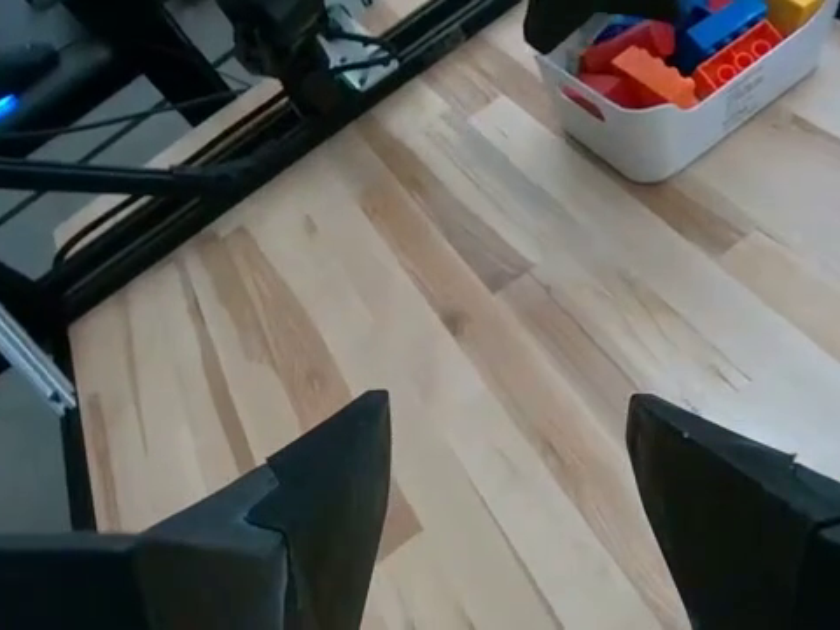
Question: In the left-right direction, how far is the blue block at <716, 32> from the fingers? No need to be exact. Answer in a sentence.
Answer: I'd say 174 millimetres to the right.

Question: how far in front of the tool tip is the blue block at <716, 32>, along the approach
No need to be exact. Answer in a sentence.
Answer: It's 361 millimetres.

Question: Estimate the vertical offset, in the end effector's frame, from the end-effector axis to the blue block at <716, 32>. No need to be exact. Tell me briefly.
Answer: 107 millimetres up in the wrist view.

